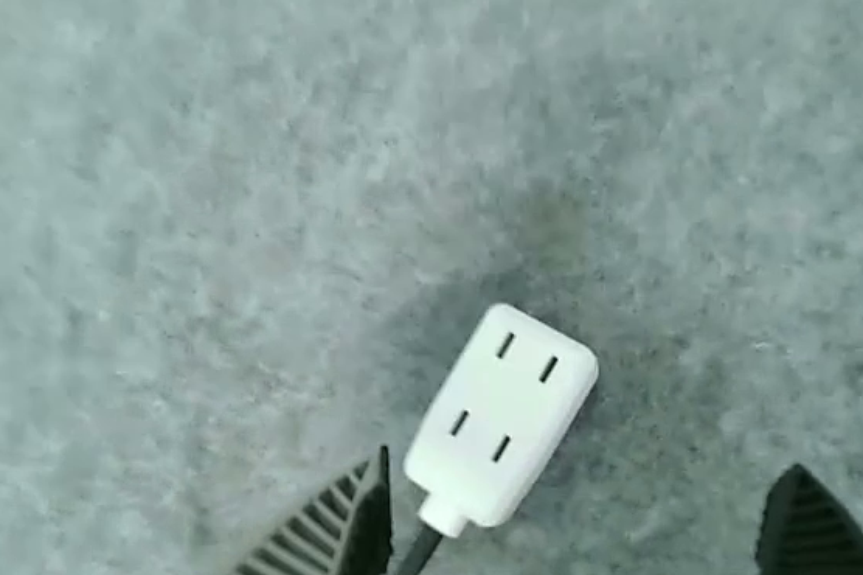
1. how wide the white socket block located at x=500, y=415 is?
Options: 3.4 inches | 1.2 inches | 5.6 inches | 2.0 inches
1.2 inches
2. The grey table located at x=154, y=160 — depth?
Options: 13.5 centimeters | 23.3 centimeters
23.3 centimeters
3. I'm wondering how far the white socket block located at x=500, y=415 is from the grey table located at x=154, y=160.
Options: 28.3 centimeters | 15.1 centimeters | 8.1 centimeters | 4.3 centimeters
15.1 centimeters
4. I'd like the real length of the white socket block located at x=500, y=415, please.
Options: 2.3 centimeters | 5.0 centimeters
5.0 centimeters
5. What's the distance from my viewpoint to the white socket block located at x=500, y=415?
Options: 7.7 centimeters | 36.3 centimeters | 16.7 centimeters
16.7 centimeters
